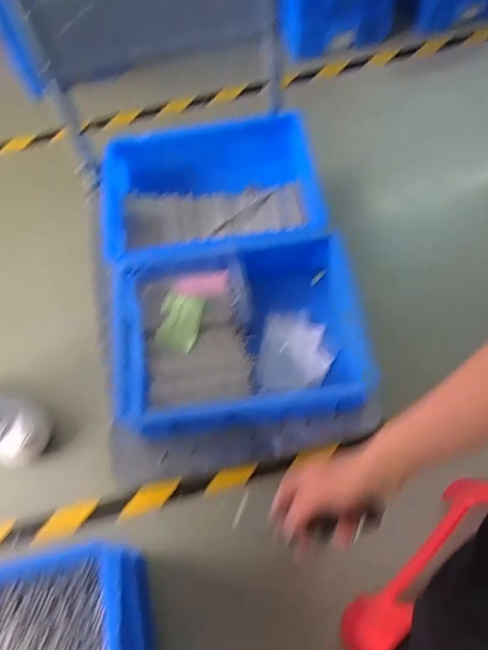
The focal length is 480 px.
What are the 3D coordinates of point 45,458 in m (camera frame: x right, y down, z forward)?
(-0.389, 0.262, 0.949)

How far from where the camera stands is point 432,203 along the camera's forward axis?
5.367 feet

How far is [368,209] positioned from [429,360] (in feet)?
2.25

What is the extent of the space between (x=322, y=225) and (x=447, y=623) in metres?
0.60

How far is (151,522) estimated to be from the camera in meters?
0.89

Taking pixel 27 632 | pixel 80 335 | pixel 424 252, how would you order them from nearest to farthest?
pixel 27 632 → pixel 80 335 → pixel 424 252

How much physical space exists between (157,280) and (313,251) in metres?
0.28

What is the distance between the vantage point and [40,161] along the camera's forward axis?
123.9 cm

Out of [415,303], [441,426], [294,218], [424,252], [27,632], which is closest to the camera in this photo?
[441,426]

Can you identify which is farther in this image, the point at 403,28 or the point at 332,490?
the point at 403,28

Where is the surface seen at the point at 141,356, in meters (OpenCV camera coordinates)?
(-0.171, 0.052, 0.807)

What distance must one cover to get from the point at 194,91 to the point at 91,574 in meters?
1.13

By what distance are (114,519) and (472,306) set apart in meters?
1.67

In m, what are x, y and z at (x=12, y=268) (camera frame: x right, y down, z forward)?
(-0.497, -0.122, 1.039)

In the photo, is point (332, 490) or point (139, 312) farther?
point (139, 312)

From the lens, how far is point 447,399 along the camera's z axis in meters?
0.39

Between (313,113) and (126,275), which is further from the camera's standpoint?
(313,113)

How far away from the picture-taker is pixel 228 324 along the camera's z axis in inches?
34.02

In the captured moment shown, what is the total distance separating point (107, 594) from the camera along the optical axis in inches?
26.90

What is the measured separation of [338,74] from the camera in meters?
1.32

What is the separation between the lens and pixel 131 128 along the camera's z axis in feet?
4.34

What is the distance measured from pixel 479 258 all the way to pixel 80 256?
145.7 cm

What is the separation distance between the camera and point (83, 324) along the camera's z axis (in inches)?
43.24
